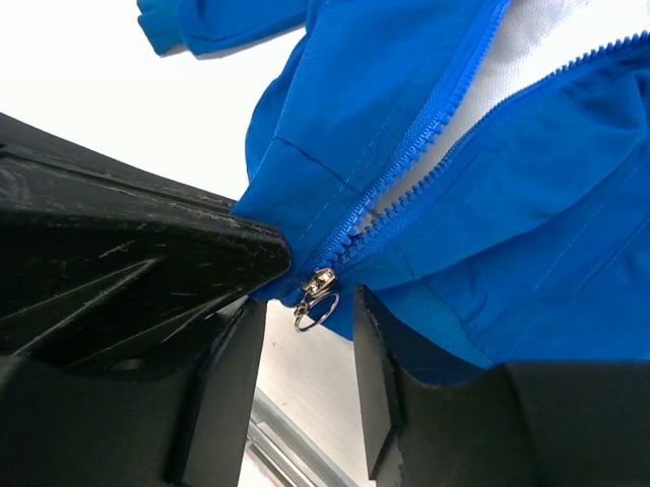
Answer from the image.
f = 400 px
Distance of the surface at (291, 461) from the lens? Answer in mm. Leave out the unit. 298
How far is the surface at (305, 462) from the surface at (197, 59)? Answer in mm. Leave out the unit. 348
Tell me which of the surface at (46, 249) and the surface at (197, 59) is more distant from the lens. surface at (197, 59)
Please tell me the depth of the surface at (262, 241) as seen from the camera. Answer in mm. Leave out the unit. 108
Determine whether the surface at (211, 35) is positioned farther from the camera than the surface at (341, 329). Yes.
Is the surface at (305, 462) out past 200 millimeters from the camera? Yes.
